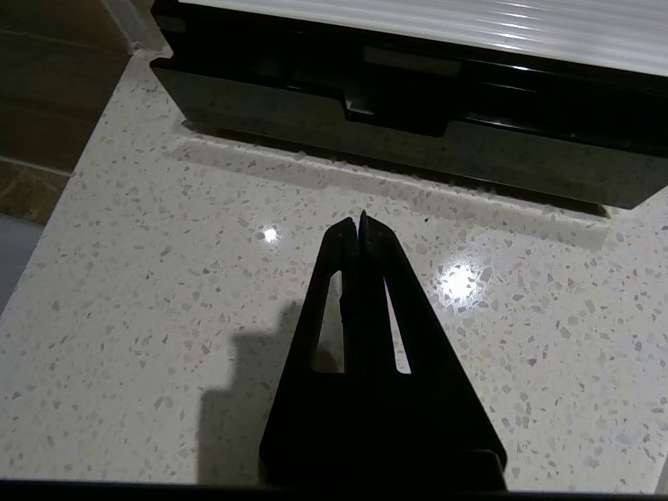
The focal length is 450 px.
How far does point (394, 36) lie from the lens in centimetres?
17.0

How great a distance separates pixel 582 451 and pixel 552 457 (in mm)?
12

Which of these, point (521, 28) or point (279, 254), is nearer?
point (521, 28)

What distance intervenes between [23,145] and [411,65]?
1.896 feet

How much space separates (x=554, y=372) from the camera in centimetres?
19.3

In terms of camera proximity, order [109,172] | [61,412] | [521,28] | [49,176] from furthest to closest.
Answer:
[49,176], [109,172], [61,412], [521,28]

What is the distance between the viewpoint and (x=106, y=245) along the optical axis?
0.229 m

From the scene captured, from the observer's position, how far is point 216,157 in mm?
238

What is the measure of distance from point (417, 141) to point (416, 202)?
0.124ft

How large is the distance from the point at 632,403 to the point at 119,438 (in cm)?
22.0

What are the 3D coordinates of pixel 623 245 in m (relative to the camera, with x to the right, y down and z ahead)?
(0.130, -0.002, 0.206)

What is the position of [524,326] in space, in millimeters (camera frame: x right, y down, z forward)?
(83, 33, 199)

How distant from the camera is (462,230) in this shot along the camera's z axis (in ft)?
0.704

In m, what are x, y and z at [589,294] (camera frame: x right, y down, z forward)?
(0.112, 0.019, 0.201)

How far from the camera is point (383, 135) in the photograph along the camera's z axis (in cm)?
19.4

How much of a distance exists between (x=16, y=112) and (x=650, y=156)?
2.190ft

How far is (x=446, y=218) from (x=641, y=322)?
0.305 feet

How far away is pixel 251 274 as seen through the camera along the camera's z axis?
0.217 meters

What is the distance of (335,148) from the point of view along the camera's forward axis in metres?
0.217

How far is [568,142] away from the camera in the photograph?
0.165 meters

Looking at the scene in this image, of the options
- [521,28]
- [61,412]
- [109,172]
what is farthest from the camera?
[109,172]

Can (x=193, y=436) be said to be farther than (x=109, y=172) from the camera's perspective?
No

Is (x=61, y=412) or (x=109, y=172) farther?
(x=109, y=172)
